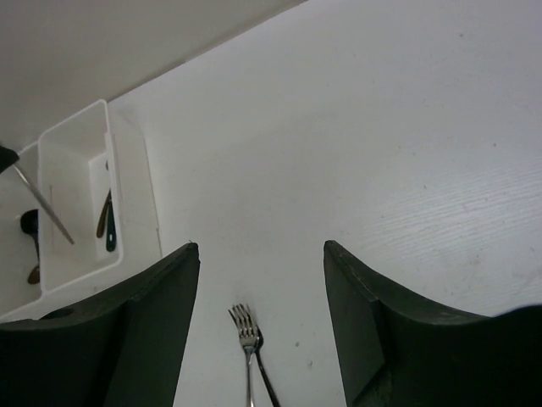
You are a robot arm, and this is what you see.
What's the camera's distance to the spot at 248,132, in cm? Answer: It's 50.2 cm away.
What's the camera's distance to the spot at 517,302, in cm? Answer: It's 33.2 cm away.
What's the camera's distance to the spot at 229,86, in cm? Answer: It's 53.9 cm away.
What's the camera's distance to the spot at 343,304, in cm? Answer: It's 10.7 cm away.
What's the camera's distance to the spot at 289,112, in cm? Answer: It's 48.5 cm away.
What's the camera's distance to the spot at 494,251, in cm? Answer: It's 34.9 cm away.
